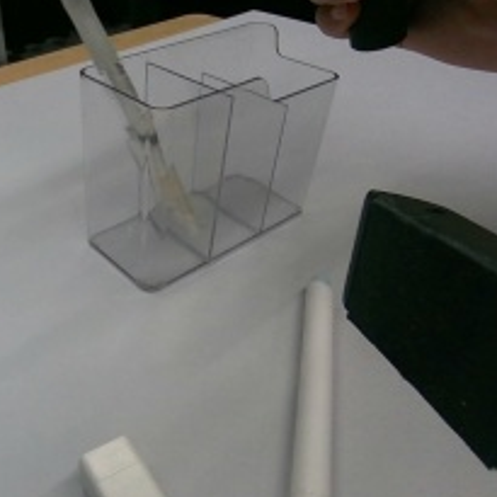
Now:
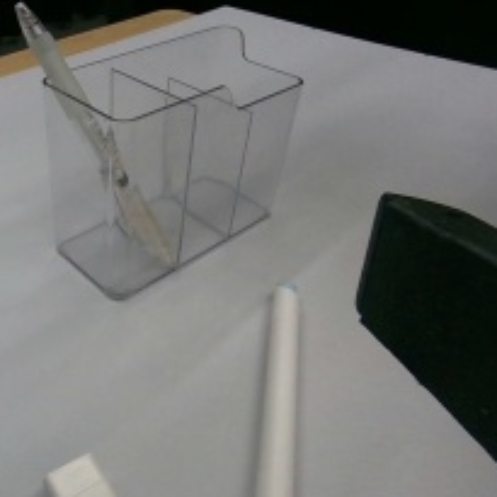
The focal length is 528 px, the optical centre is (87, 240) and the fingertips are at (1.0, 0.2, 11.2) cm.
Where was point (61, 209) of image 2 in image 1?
[94, 201]
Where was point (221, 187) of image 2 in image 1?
[253, 184]
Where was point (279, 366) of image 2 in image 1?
[314, 358]
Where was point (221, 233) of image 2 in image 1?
[253, 229]
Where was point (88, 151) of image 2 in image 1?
[124, 140]
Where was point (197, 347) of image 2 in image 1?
[230, 339]
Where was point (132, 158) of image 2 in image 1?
[168, 147]
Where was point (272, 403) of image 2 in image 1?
[308, 394]
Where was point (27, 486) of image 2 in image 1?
[61, 468]
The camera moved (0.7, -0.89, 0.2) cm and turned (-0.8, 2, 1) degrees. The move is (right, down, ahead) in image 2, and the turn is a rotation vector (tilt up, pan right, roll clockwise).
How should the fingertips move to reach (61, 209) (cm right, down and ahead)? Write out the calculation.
In image 1: (94, 201)
Lens distortion: small, but the point shifts too little to triangulate reliably
Depth by eye ≈ 28.1 cm
Right of the camera = (x - centre x) × depth / focal length = (61 - 87) × 28.1 / 528 = -1.4 cm
Down from the camera = (y - centre y) × depth / focal length = (209 - 240) × 28.1 / 528 = -1.6 cm
Offset = (right, down, depth) - fingertips = (-1.4, -1.6, 28.1) - (1.0, 0.2, 11.2) = (-2.4, -1.8, 16.9) cm
Would closing now pinch that exact spot? no
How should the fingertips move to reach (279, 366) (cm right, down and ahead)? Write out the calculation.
In image 1: (314, 358)
Lens distortion: small
With the camera's turn undone = (314, 358) rotated by (0.8, -2, -1) degrees = (294, 345)
Shift in y = 345 - 366 = -21 px
Pixels from centre = 345 - 240 = 105 px
Depth = (focal length × move down - pixels from centre × move ahead) / shift = (528 × (-0.89) - 105 × 0.2) / (-21) = (-469.92 - 21) / (-21) = -490.92 / (-21) = 23.4 cm
Right of the camera = (x - centre x) × depth / focal length = (279 - 87) × 23.4 / 528 = 8.5 cm
Down from the camera = (y - centre y) × depth / focal length = (366 - 240) × 23.4 / 528 = 5.6 cm
Offset = (right, down, depth) - fingertips = (8.5, 5.6, 23.4) - (1.0, 0.2, 11.2) = (7.5, 5.4, 12.2) cm
Would closing now pinch that exact spot? no
